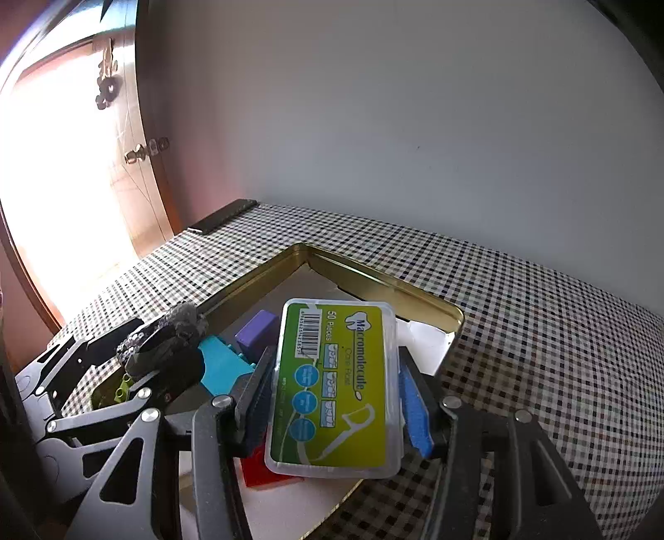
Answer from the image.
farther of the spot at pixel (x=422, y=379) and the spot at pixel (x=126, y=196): spot at pixel (x=126, y=196)
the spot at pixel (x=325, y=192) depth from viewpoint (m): 0.485
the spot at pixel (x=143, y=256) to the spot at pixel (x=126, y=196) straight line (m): 0.395
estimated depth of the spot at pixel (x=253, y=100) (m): 0.427
